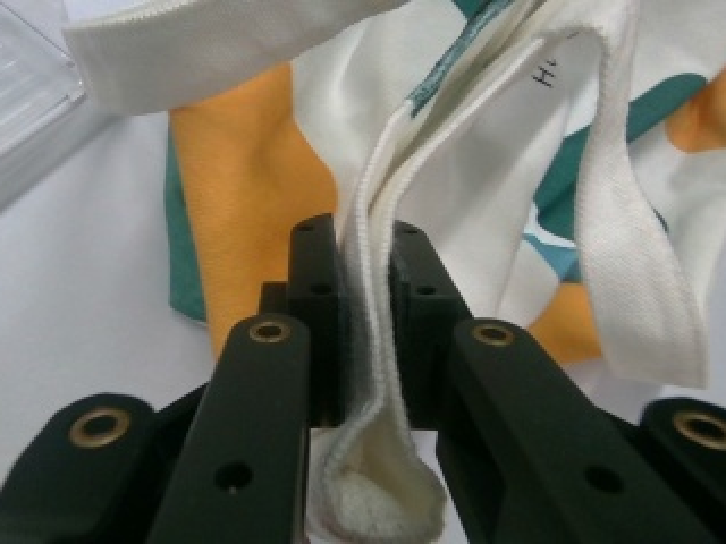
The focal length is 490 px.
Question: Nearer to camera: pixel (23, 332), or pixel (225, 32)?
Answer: pixel (225, 32)

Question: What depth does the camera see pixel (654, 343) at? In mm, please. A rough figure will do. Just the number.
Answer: 118

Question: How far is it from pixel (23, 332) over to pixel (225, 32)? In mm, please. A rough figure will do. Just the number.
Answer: 124

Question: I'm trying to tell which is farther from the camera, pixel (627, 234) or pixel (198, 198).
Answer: pixel (198, 198)

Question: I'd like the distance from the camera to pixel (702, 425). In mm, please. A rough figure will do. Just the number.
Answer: 66

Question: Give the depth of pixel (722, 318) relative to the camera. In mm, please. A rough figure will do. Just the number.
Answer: 248

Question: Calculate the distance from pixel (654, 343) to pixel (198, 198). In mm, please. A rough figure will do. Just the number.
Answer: 123

